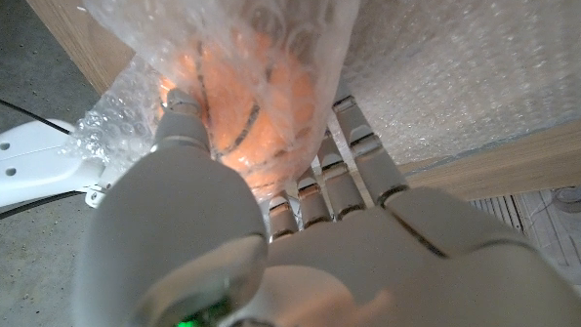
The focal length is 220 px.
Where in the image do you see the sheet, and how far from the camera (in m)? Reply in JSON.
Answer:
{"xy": [452, 75], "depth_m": 0.160}

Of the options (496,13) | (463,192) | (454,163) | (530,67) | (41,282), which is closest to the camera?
(496,13)

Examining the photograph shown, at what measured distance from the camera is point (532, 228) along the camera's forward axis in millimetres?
440

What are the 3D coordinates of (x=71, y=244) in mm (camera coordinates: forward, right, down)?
(540, -547, 186)

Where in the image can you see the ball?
(252,95)

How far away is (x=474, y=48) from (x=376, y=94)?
6.5 cm

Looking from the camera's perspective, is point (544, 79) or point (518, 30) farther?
point (544, 79)

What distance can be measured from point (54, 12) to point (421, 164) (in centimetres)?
37.9

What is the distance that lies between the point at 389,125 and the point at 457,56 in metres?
0.083

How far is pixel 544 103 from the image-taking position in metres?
0.174

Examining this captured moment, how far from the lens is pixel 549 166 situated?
0.261m

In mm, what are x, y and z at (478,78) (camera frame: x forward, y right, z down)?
(160, 138, -57)

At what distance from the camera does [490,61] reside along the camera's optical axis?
0.146 meters

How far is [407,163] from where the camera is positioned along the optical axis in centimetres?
29.5

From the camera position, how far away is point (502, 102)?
177mm

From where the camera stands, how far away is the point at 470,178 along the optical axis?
0.315 m

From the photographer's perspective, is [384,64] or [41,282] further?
[41,282]

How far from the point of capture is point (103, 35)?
0.162 meters

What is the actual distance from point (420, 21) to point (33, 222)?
2.650 ft
